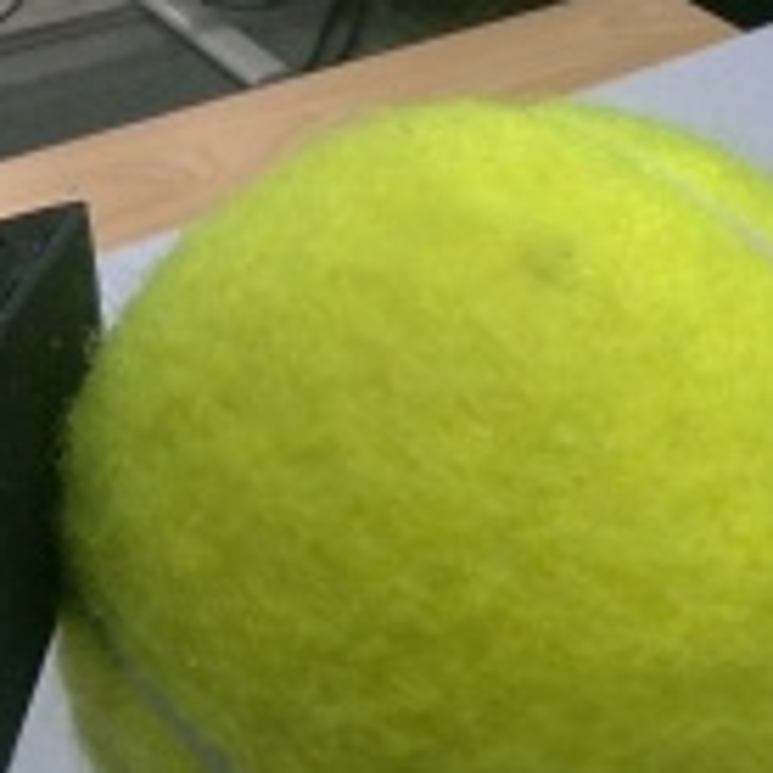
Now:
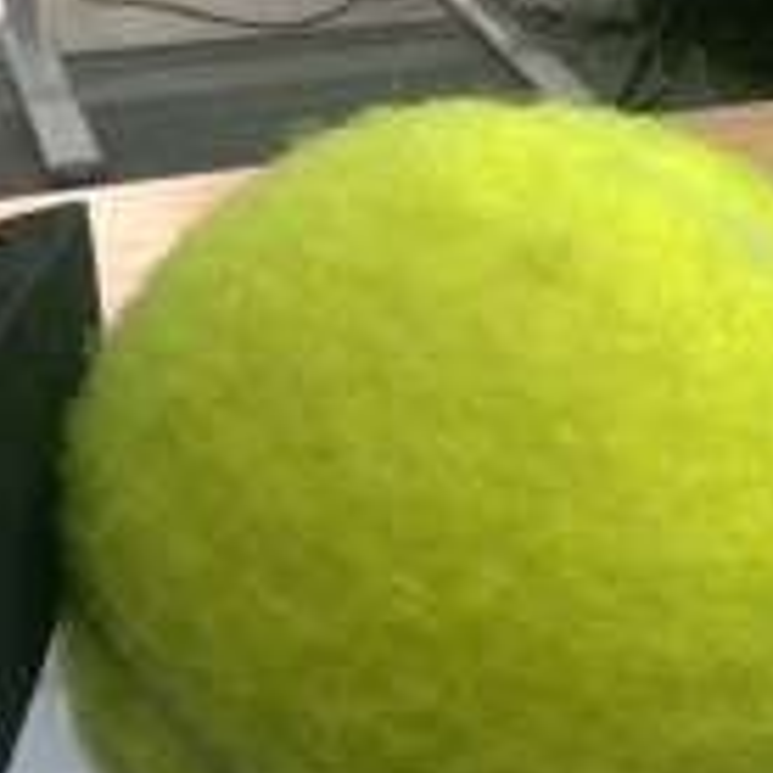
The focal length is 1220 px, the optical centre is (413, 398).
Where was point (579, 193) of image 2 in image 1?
moved
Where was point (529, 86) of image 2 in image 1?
[213, 64]
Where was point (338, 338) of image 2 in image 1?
moved
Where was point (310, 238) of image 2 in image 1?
moved
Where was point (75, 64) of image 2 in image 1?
out of view
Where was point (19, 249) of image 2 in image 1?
on the gripper
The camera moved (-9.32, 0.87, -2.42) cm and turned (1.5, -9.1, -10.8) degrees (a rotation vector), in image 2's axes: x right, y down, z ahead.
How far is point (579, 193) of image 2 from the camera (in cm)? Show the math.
Same point in image 1: it moved, so can't triangulate
Estimated depth: about 8.5 cm
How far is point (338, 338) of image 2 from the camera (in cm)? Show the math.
Same point in image 1: it moved, so can't triangulate
Estimated depth: about 8.2 cm
